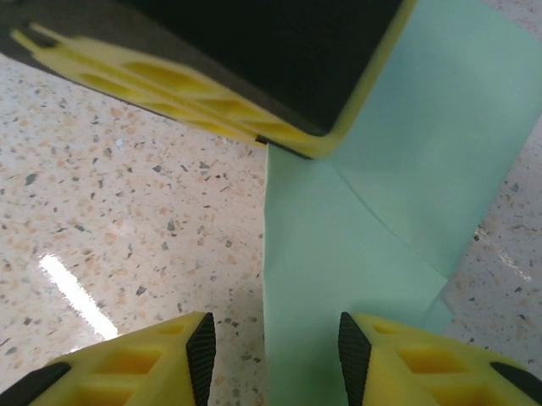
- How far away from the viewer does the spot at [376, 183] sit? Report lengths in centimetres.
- It's 12.4 cm away.
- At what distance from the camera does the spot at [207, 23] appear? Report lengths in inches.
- 1.2 in from the camera.
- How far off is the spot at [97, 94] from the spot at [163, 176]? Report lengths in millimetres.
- I'd say 46 mm.
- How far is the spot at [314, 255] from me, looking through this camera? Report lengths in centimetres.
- 11.8 cm, roughly.
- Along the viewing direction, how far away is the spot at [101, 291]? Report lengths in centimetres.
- I'd say 11.6 cm.
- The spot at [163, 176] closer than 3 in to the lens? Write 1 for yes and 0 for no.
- 0
